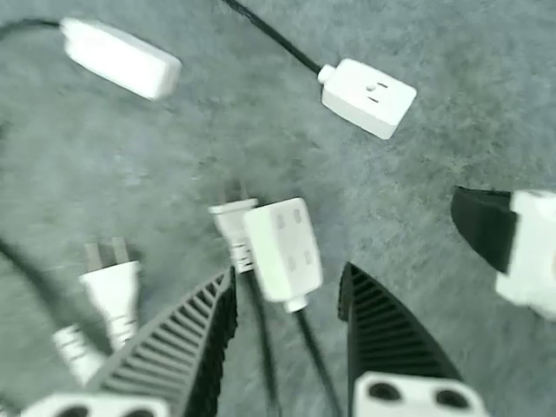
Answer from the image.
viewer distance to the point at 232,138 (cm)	19.8
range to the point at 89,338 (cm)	17.7
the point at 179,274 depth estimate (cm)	18.9
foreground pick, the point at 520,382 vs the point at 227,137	point at 227,137
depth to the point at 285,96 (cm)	20.5
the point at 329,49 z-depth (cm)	21.3
